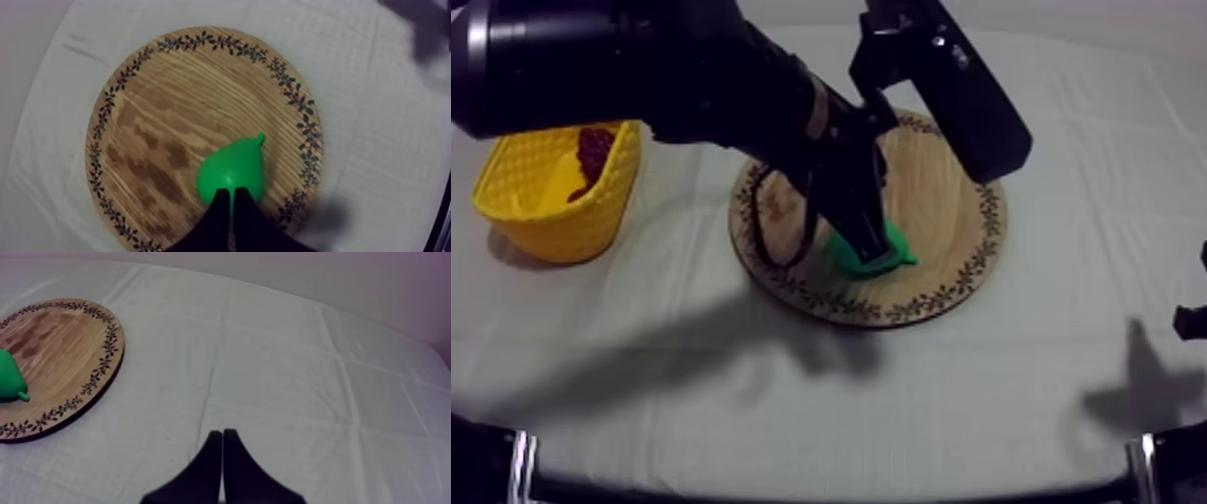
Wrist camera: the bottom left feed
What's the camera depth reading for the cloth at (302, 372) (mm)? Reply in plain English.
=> 415 millimeters or so.
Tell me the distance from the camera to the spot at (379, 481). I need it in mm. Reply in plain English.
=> Approximately 299 millimeters.
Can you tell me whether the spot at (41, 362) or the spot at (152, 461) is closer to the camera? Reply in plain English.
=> That's the spot at (152, 461).
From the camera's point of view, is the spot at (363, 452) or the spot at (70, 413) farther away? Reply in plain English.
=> I'd go with the spot at (363, 452).
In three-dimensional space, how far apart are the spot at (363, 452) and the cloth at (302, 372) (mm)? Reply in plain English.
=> It's about 162 millimeters.
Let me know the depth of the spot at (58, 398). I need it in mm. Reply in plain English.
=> Maybe 273 millimeters.
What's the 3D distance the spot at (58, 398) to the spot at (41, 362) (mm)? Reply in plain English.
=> It comes to 88 millimeters.
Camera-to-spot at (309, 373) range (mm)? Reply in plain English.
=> About 420 millimeters.
